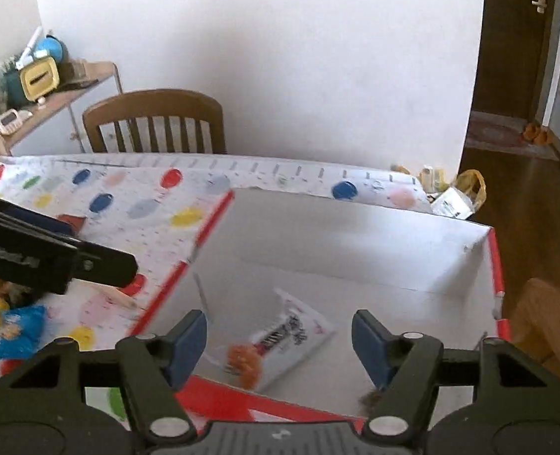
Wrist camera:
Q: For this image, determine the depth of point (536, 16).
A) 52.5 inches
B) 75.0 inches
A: B
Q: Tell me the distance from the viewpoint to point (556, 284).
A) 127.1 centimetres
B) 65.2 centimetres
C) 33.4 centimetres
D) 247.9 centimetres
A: A
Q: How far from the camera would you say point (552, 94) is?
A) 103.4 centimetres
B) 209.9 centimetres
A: B
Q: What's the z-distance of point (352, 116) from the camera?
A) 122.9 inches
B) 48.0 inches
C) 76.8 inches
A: B
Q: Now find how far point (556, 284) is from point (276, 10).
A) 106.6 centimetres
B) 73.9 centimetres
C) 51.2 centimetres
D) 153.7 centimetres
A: D
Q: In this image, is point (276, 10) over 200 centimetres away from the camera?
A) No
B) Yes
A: A
